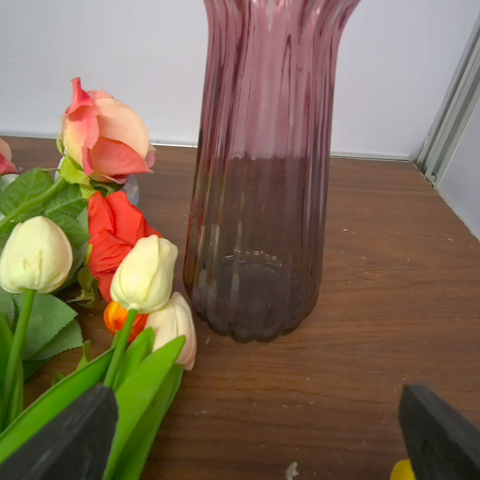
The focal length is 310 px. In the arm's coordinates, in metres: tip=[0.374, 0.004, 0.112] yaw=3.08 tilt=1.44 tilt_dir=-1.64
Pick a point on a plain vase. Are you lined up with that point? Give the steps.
Plain vase: at (262, 237)
Spot straight below the gripper: below the picture
Gap right in the picture ~ 0.005 m
Gap up in the picture ~ 0.093 m
Picture right, in the arm's axes = (cos(yaw), sin(yaw)) = (cos(3.08), sin(3.08)) = (-0.998, 0.062)
Picture up, in the arm's axes = (-sin(yaw), cos(yaw)) = (-0.062, -0.998)
Move = gap right * picture right + gap up * picture up = 0.005 * (-0.998, 0.062) + 0.093 * (-0.062, -0.998) = (-0.011, -0.093) m
Goal = tip + move = (0.374, 0.004) + (-0.011, -0.093) = (0.363, -0.089) m
Length of the move = sqrt((-0.011)**2 + (-0.093)**2) = 0.094 m
Lined up (within 0.02 m)? 0.094 >= 0.02, so no
